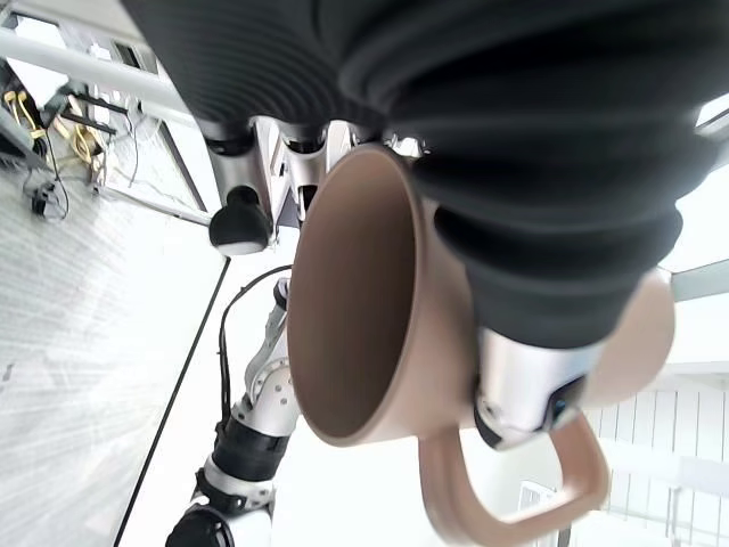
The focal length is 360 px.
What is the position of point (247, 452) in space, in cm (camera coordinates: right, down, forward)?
(-9.2, 12.0, 26.7)

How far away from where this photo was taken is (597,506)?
11.2cm

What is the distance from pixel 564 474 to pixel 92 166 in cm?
157.1

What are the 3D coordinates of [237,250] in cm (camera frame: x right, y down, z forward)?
(-4.8, -1.6, 12.7)

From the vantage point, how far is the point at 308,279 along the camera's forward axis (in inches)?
5.56

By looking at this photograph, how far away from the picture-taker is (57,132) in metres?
1.022

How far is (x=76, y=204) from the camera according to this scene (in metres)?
1.199

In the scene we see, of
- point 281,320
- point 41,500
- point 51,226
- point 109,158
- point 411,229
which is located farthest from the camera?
point 41,500

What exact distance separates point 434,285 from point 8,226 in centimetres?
136.4

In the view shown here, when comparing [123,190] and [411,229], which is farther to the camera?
[123,190]

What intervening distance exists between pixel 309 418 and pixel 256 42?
0.097m

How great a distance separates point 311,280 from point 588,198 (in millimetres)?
110

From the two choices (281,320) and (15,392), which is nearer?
(281,320)

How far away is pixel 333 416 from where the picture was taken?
0.369 feet

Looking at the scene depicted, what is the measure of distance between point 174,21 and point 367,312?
10.8 cm

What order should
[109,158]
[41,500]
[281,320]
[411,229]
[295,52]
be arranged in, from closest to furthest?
[295,52] < [411,229] < [281,320] < [109,158] < [41,500]

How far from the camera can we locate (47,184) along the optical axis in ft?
3.409

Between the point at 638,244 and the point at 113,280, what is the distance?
6.236 feet

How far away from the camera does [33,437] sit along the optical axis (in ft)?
4.381

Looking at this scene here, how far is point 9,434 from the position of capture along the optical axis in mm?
1204

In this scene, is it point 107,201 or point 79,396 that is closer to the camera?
point 107,201

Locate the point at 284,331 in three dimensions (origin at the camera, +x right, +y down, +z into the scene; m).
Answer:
(-0.070, 0.030, 0.290)

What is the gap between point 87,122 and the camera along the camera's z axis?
1.023 metres
